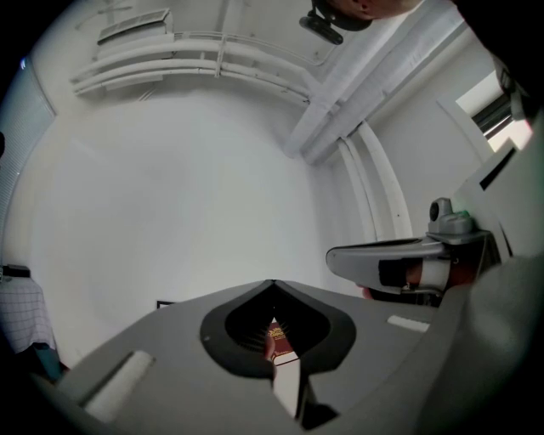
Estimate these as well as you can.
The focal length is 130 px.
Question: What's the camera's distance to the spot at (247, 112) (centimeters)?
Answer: around 107.7 centimeters

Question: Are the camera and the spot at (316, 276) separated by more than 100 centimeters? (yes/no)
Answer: no

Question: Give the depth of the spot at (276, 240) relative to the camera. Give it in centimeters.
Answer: around 78.5 centimeters

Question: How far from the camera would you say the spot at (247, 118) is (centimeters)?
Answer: around 104.7 centimeters

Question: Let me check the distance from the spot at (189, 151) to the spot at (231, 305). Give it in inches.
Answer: around 40.4 inches

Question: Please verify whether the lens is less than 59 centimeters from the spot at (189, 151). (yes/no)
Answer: no

